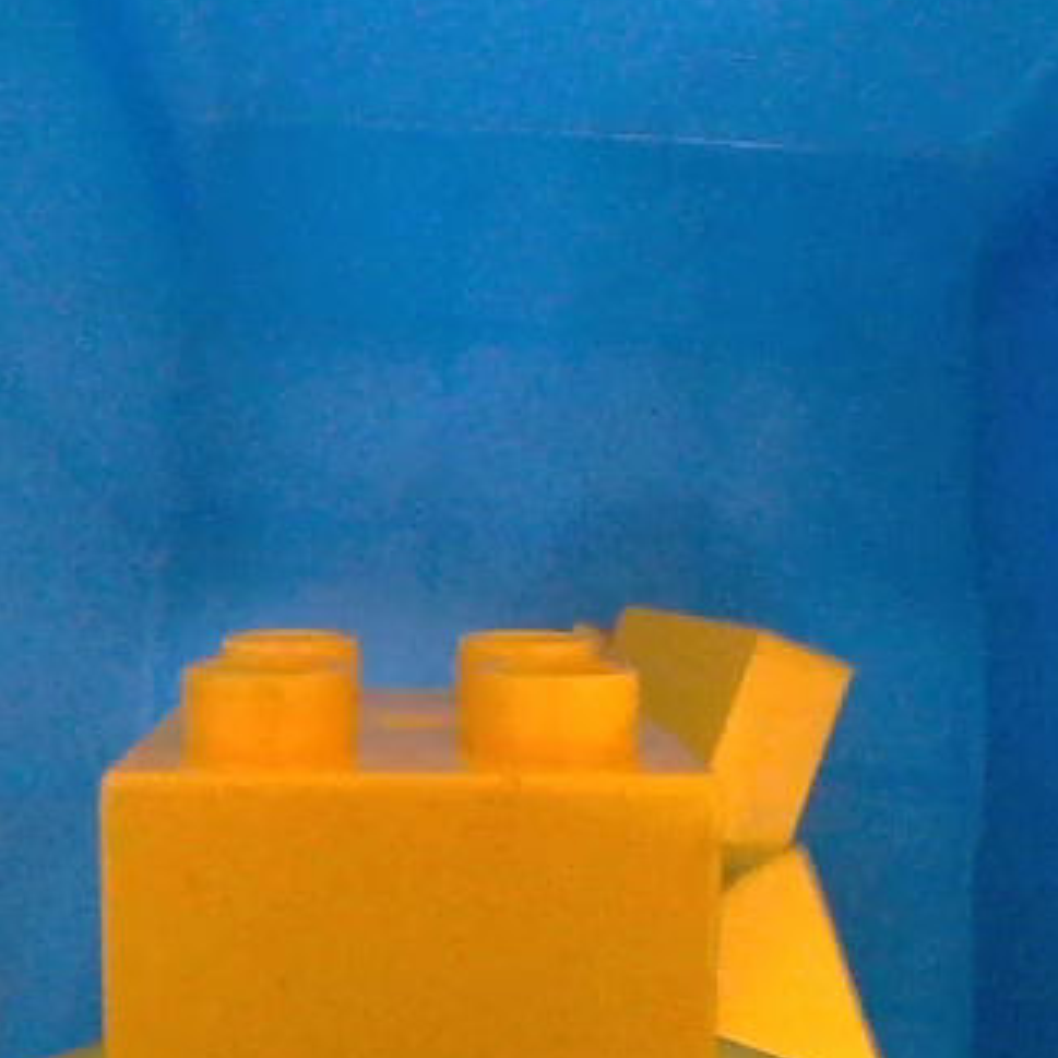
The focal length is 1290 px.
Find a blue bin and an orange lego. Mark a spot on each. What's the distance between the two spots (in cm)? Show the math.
Blue bin: at (863, 250), depth: about 20.4 cm
Orange lego: at (411, 922), depth: about 6.4 cm
Offset in the image plane: about 10.7 cm
Depth offset = 20.4 - 6.4 = 14.0 cm
Total distance = sqrt(offset in the image plane^2 + depth offset^2) = sqrt(10.7^2 + 14.0^2) = 17.6 cm
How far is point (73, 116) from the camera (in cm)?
14.9
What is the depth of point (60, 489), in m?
0.15
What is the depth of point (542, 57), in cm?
19.0
